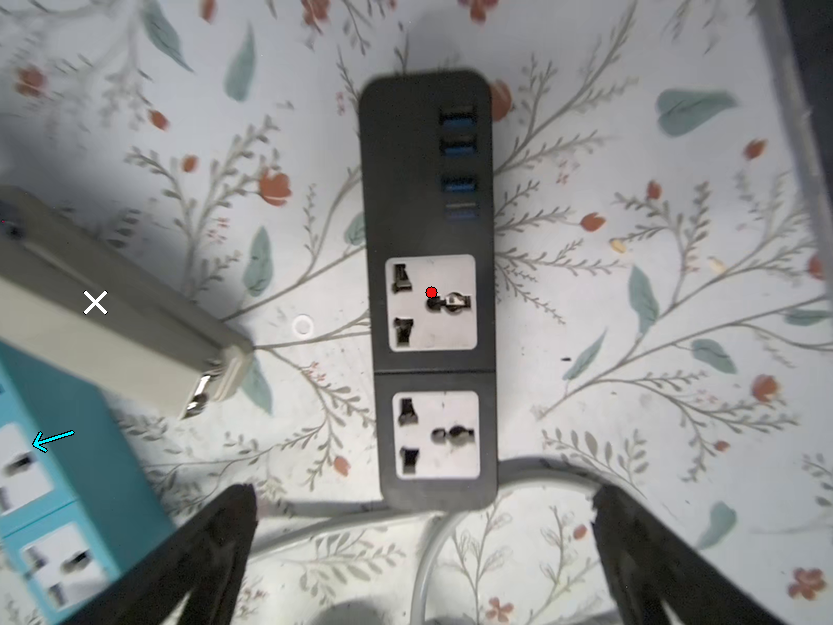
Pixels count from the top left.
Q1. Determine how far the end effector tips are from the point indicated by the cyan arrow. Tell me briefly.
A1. 7.3 inches, roughly.

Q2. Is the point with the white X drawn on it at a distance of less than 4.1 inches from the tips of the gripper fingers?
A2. no

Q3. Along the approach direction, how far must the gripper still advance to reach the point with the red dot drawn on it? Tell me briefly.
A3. That'd be 2.4 inches.

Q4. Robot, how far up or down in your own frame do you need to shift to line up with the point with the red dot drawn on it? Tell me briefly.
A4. It's 1.3 inches up.

